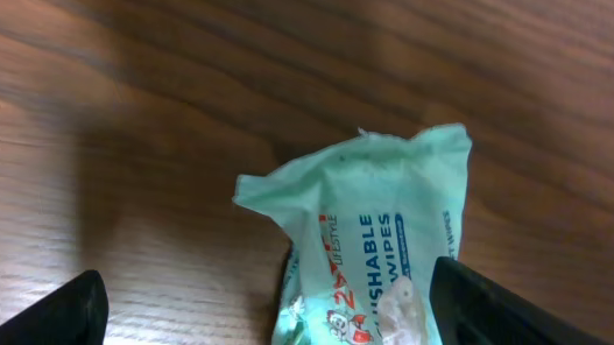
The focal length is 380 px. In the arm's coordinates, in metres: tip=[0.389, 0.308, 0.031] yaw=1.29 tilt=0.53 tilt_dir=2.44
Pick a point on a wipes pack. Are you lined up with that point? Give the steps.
Wipes pack: at (364, 199)
Spot straight below the gripper: (233, 267)
Offset right in the picture ≈ 0.037 m
Offset up in the picture ≈ 0.024 m
Picture right, in the arm's axes = (cos(yaw), sin(yaw)) = (cos(1.29), sin(1.29)) = (0.277, 0.961)
Picture up, in the arm's axes = (-sin(yaw), cos(yaw)) = (-0.961, 0.277)
Move = offset right × picture right + offset up × picture up = 0.037 × (0.277, 0.961) + 0.024 × (-0.961, 0.277) = (-0.013, 0.042) m
New position = tip + move = (0.389, 0.308) + (-0.013, 0.042) = (0.376, 0.350) m
Distance to move = √((-0.013)² + 0.042²) = 0.044 m
Lined up (within 0.02 m)? 0.044 ≥ 0.02, so no
